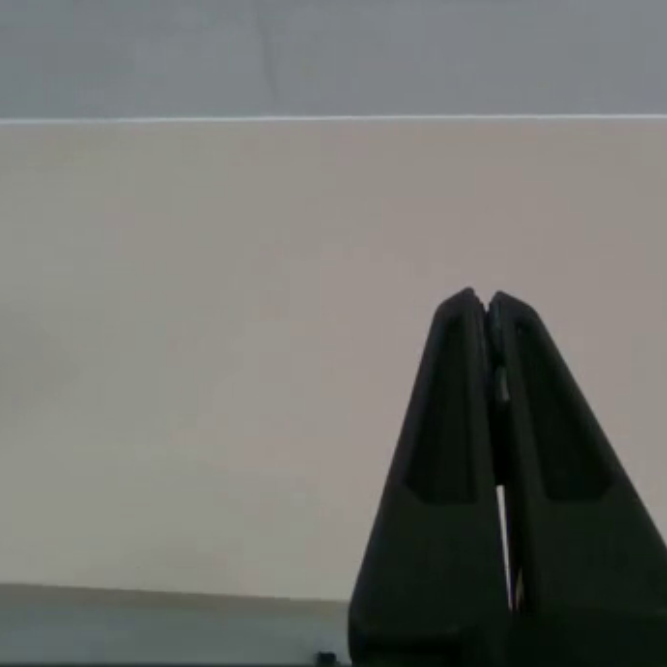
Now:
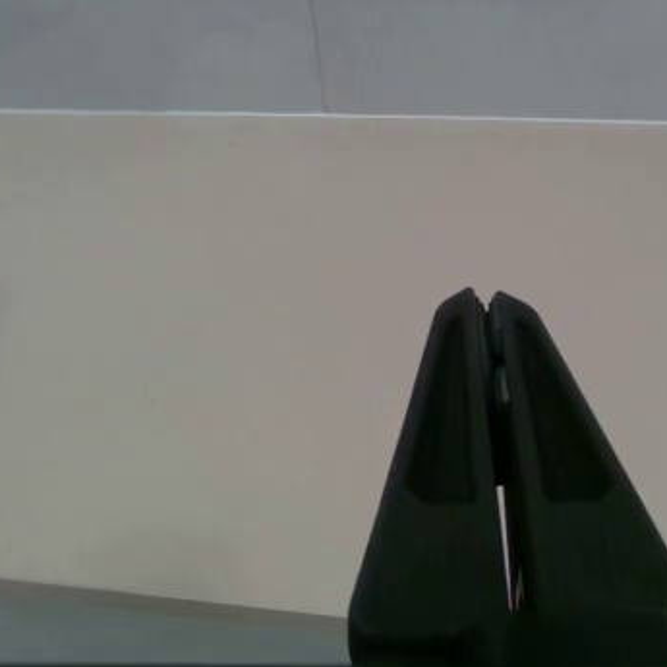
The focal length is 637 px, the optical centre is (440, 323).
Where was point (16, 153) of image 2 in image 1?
[2, 157]
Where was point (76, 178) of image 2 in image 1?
[62, 182]
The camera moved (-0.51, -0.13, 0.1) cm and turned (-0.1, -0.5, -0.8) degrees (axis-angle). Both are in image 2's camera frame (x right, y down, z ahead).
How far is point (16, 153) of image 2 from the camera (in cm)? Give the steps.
In image 1: (2, 157)
Lens distortion: small
Corrected for the turn = (2, 157) rotated by (0.1, 0.5, 0.8) degrees = (12, 151)
Shift in x = 12 - 16 = -4 px, too small to triangulate
Depth ≈ 61.5 cm
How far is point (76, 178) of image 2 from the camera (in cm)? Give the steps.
In image 1: (62, 182)
Lens distortion: small
Corrected for the turn = (62, 182) rotated by (0.1, 0.5, 0.8) degrees = (71, 176)
Shift in x = 71 - 76 = -5 px, too small to triangulate
Depth ≈ 57.7 cm
